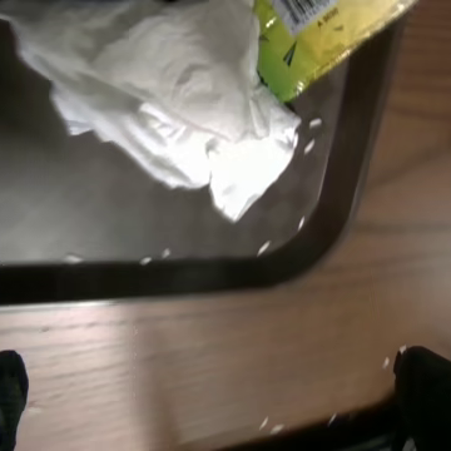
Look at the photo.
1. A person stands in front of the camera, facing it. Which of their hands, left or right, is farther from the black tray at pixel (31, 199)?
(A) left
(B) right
A
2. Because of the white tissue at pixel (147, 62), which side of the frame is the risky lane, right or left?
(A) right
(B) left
B
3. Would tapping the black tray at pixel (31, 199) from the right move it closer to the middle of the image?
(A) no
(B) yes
A
